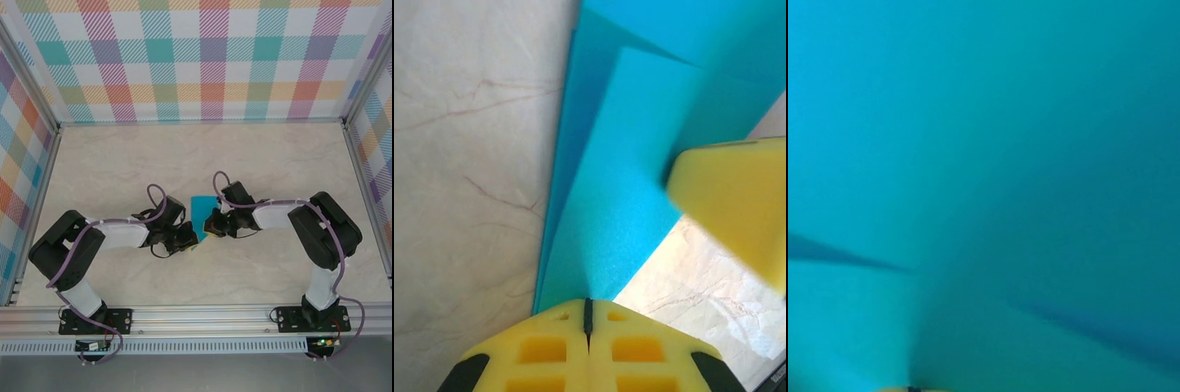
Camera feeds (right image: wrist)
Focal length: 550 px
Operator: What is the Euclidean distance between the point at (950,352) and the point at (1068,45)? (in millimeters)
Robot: 48 millimetres.
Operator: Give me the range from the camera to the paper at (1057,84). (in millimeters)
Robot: 56 millimetres.
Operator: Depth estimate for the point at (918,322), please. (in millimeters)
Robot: 83 millimetres.
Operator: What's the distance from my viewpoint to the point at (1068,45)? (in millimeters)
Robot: 54 millimetres.
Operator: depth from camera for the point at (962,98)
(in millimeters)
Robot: 63 millimetres.
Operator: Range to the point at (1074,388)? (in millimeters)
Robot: 69 millimetres.
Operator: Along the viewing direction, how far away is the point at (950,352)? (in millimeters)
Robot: 81 millimetres.
